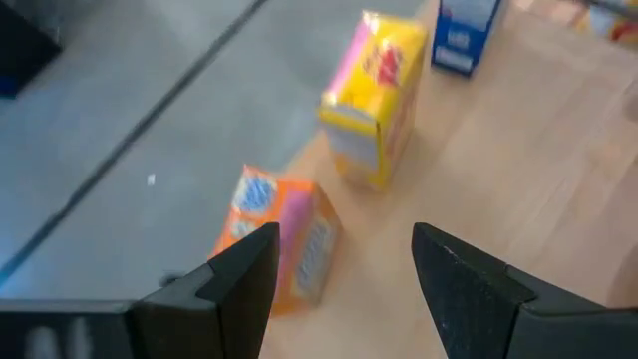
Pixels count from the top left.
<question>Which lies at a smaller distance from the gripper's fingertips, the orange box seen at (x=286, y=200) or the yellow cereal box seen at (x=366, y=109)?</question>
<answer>the orange box</answer>
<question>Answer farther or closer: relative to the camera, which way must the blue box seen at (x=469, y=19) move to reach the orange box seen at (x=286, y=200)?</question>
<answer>closer</answer>
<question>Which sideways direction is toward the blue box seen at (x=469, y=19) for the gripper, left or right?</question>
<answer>right</answer>
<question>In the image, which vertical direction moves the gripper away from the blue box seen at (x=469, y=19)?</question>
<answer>down</answer>
